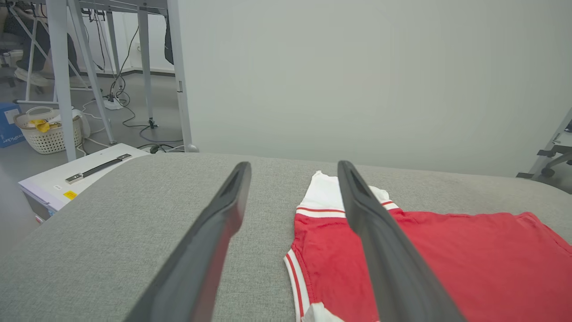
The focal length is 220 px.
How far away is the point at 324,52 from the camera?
0.52 meters

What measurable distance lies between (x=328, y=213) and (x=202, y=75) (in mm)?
443

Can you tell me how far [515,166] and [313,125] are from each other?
0.72 metres

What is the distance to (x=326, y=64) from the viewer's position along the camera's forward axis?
0.53 metres

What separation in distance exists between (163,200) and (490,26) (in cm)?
80.4

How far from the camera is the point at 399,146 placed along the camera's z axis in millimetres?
645

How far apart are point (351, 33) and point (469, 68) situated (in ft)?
1.09

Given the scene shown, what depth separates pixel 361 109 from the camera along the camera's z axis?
58.9 cm

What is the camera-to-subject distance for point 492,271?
251mm

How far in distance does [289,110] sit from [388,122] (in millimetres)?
280

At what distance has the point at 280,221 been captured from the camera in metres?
0.30

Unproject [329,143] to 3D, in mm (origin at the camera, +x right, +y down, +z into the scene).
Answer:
(126, -30, 629)

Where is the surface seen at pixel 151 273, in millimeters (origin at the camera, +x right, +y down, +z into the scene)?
(-140, 125, 222)

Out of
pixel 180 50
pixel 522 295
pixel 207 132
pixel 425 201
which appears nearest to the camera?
pixel 522 295

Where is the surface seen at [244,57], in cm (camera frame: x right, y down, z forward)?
(-9.9, -22.9, 52.0)

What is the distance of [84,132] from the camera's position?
1116 millimetres

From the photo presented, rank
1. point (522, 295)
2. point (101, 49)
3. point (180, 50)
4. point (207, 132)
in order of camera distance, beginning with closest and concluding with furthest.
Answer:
point (522, 295) → point (180, 50) → point (207, 132) → point (101, 49)

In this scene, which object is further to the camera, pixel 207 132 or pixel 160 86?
pixel 160 86

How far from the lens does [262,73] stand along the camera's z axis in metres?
0.54

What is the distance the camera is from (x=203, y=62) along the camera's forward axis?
0.52m

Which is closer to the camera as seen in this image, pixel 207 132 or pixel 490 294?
pixel 490 294

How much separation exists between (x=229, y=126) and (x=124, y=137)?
1.00 metres

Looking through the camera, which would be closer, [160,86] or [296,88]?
[296,88]
